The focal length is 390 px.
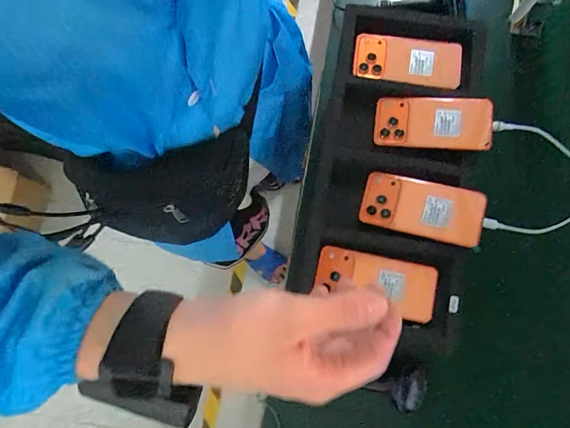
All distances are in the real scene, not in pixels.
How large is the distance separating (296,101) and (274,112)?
0.058 meters

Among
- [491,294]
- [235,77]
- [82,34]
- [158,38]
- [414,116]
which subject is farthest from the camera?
[414,116]

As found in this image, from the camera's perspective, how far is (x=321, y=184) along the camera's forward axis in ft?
1.896

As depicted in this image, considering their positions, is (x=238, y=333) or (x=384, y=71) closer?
(x=238, y=333)

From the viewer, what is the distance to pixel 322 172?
57.9cm

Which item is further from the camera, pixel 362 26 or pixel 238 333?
pixel 362 26

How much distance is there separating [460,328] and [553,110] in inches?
17.95

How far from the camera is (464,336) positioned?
0.504 metres

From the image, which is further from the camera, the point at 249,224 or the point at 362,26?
the point at 249,224

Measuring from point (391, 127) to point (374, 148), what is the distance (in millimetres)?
39

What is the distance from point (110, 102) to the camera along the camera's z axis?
1.154ft

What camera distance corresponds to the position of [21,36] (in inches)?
10.68

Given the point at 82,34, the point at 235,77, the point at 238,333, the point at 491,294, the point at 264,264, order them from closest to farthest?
the point at 238,333
the point at 82,34
the point at 235,77
the point at 491,294
the point at 264,264

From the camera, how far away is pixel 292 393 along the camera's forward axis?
22.5 centimetres

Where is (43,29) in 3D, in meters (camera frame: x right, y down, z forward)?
(-0.160, -0.123, 0.277)

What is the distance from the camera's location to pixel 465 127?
54.5 centimetres

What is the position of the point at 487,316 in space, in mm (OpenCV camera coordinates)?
(262, 133, 486)

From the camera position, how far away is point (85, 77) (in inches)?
12.59

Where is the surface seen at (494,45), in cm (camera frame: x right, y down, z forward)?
(42.2, -33.9, 75.7)

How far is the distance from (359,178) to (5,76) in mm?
416

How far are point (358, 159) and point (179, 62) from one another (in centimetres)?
30.1

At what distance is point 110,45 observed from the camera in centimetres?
31.1

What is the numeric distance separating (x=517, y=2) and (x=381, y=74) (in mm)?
366
